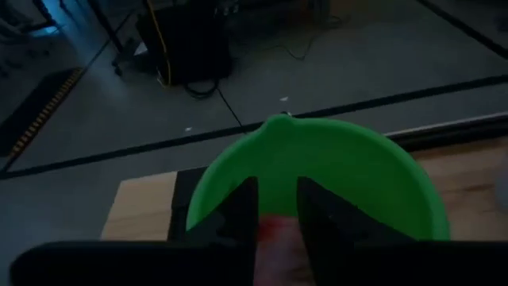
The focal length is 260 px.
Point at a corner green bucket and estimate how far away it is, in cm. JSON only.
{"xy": [327, 150], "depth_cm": 22.7}
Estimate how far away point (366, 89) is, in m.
1.722
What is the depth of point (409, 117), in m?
1.482
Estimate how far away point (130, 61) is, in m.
2.597
